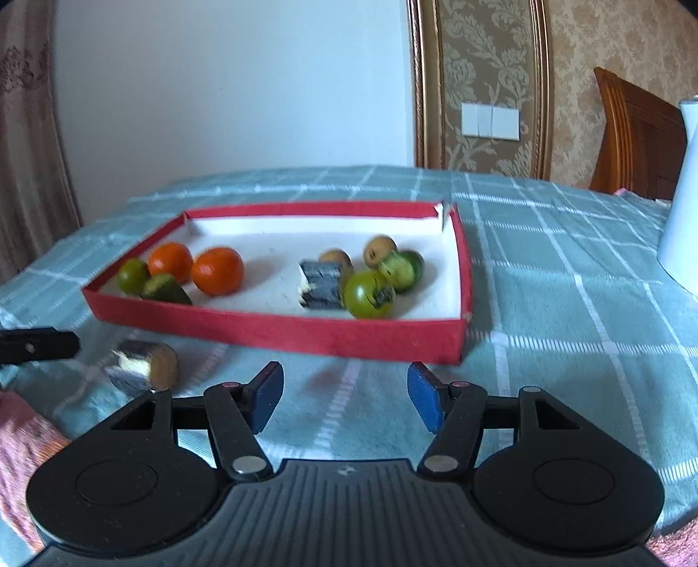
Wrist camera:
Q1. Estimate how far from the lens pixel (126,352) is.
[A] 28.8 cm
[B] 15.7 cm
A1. B

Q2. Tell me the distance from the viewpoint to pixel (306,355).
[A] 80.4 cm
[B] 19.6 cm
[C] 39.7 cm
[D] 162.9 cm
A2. B

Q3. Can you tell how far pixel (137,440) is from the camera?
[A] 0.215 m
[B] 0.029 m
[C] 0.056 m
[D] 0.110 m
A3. C

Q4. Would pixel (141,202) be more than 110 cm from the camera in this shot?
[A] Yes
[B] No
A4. B

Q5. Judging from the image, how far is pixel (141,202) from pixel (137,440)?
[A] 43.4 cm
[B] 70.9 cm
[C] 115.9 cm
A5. B

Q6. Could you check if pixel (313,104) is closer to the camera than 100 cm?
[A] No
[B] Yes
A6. B

